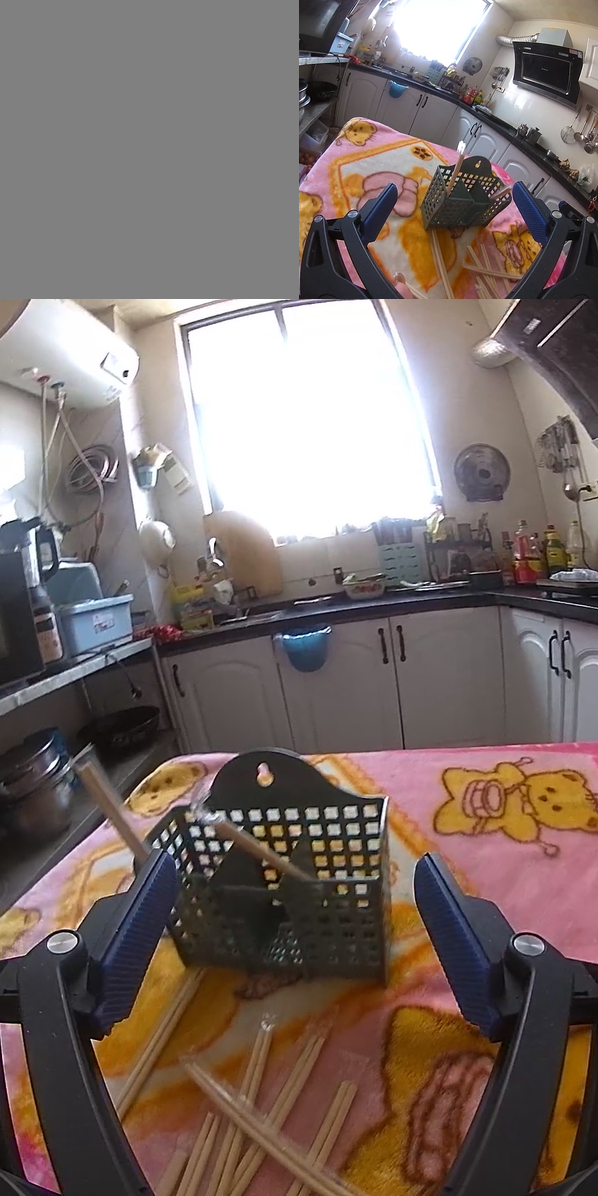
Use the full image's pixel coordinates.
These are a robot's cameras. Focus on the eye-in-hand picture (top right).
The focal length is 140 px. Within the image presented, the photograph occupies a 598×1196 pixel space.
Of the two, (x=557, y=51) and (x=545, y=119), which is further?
(x=545, y=119)

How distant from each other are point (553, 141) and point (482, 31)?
1903mm

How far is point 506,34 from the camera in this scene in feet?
5.615

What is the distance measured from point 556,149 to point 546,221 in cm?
141.4

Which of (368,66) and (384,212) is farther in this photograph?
(368,66)

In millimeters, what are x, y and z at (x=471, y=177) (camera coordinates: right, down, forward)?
(52, 62, 313)

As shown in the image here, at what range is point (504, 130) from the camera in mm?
1025

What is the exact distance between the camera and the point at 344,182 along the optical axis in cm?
25.0

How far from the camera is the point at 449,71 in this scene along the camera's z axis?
5.708 ft

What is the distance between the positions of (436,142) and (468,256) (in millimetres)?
1529

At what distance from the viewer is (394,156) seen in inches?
16.96

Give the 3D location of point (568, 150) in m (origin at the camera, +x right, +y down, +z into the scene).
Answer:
(1.112, 0.014, 0.966)

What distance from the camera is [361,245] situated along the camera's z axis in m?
0.046

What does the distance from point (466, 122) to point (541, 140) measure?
2.678ft

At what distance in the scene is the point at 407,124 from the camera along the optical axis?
4.740 feet

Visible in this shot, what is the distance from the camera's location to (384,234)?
0.206 meters

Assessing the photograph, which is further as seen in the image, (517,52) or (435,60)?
(435,60)
